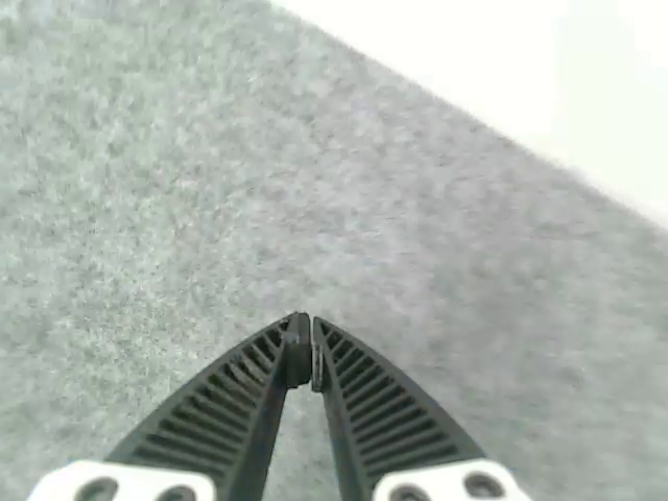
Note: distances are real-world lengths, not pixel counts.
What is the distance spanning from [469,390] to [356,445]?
4.22 inches

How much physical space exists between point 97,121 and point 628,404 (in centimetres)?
24.2

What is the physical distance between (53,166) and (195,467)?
0.143 meters

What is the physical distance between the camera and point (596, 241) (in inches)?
8.73

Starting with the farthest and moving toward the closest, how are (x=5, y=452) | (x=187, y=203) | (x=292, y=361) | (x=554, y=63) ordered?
(x=554, y=63) > (x=187, y=203) > (x=5, y=452) > (x=292, y=361)

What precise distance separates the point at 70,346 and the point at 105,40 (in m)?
0.128

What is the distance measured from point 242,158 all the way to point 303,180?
26 millimetres

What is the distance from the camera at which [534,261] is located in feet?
0.688

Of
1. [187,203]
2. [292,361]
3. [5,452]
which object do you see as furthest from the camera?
[187,203]

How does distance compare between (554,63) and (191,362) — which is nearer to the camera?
(191,362)

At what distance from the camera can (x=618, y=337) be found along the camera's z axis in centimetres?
20.5

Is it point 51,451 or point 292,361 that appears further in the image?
point 51,451

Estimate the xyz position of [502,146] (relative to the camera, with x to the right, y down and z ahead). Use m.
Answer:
(0.077, -0.051, 0.229)

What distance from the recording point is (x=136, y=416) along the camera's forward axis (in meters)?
0.152

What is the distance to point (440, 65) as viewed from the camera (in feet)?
0.741

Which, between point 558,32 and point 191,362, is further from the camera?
point 558,32

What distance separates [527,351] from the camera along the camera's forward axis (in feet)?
0.633

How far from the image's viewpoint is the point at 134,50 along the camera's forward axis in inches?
7.87

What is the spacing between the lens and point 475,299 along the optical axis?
7.71 inches

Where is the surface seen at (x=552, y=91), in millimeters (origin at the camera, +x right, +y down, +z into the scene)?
(94, -72, 214)

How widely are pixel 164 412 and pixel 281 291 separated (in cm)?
9.0

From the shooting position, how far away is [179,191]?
182mm

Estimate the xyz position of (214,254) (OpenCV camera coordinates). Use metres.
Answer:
(-0.049, 0.001, 0.177)
